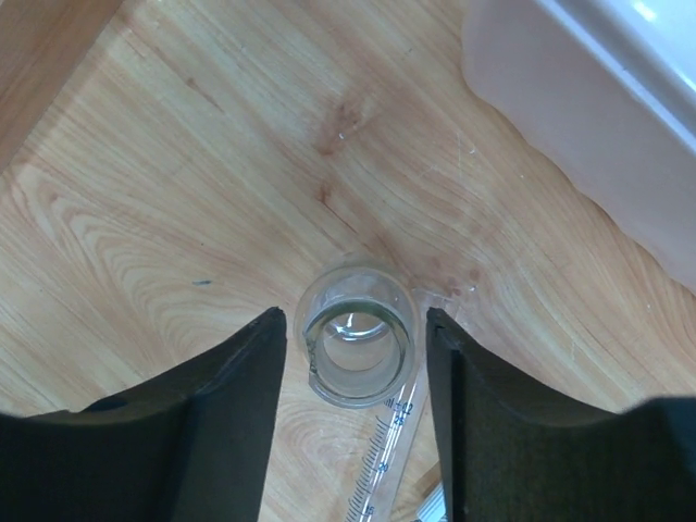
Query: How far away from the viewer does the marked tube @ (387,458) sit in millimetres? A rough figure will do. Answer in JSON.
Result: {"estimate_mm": 227}
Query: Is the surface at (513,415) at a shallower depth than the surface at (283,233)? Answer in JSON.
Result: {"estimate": true}
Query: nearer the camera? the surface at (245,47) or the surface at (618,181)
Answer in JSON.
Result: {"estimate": "surface at (618,181)"}
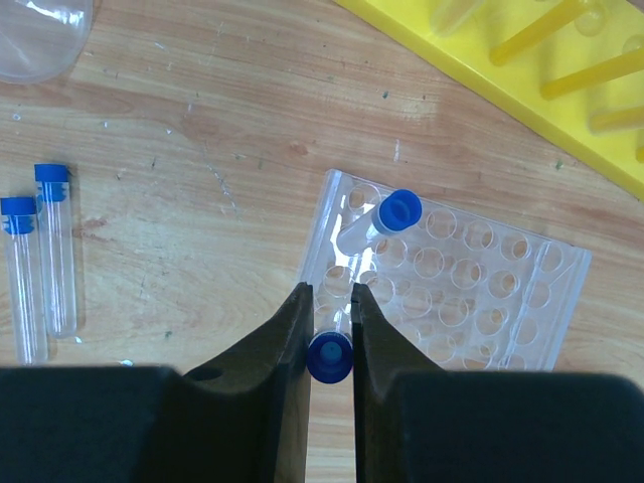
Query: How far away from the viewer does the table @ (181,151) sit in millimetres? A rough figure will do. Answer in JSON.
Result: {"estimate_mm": 218}
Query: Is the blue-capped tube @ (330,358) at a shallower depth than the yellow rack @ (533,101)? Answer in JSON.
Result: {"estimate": true}
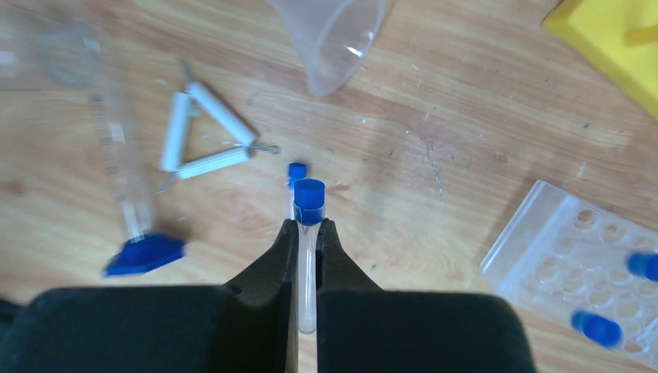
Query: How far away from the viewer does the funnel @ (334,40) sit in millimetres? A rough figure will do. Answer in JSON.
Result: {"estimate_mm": 209}
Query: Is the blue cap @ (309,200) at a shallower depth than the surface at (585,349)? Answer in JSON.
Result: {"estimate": true}
